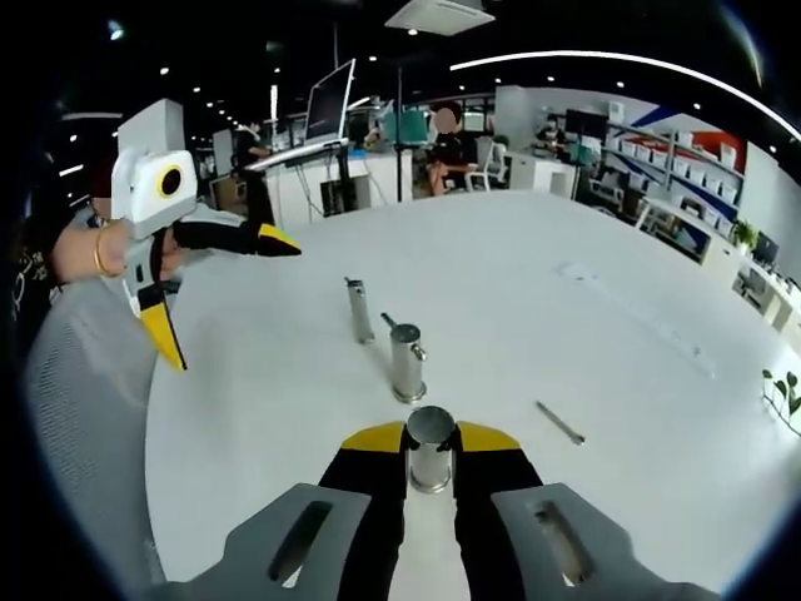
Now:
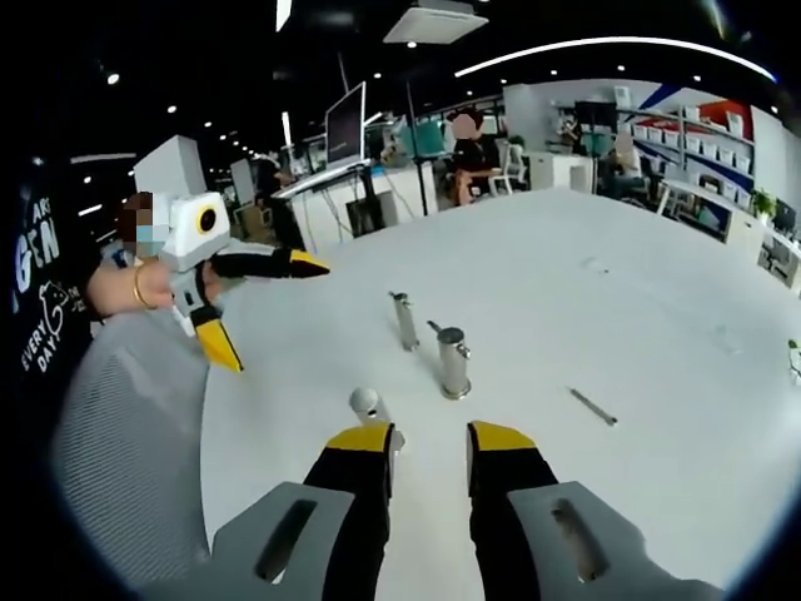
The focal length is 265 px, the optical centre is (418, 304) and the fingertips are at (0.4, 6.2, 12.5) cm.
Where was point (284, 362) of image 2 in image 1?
[238, 349]
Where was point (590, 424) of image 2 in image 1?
[556, 440]
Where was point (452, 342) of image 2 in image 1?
[406, 341]
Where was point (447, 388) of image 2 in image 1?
[399, 390]
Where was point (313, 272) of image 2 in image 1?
[282, 251]
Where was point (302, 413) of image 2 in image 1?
[250, 407]
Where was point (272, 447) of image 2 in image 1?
[221, 443]
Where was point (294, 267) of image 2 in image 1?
[262, 243]
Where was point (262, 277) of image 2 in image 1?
[227, 251]
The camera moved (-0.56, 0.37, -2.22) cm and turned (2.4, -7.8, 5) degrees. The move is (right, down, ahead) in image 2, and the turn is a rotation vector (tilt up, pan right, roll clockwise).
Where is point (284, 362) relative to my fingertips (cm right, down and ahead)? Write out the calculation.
In image 1: (238, 349)
Lens distortion: too large to triangulate
Depth ≈ 28.1 cm
Right of the camera ≈ -15.8 cm
Down from the camera ≈ 6.8 cm
From the fingertips = (right, down, depth) − fingertips = (-15.8, 6.8, 28.1) − (0.4, 6.2, 12.5) = (-16.2, 0.6, 15.6) cm
Would the fingertips close on that exact spot? no
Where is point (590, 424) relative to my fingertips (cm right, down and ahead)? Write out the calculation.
In image 1: (556, 440)
Lens distortion: too large to triangulate
Depth ≈ 16.3 cm
Right of the camera ≈ 13.8 cm
Down from the camera ≈ 9.5 cm
From the fingertips = (right, down, depth) − fingertips = (13.8, 9.5, 16.3) − (0.4, 6.2, 12.5) = (13.4, 3.3, 3.8) cm
Would the fingertips close on that exact spot? no
